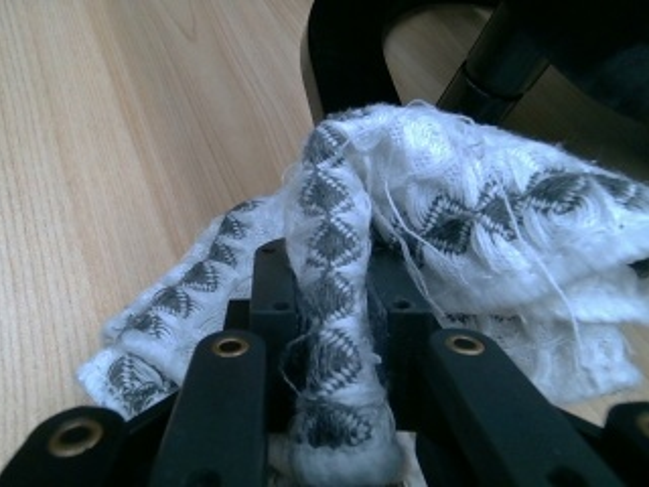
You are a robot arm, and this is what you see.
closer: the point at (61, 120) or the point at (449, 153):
The point at (449, 153)
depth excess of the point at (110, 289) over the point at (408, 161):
1.6in
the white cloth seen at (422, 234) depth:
3.7in
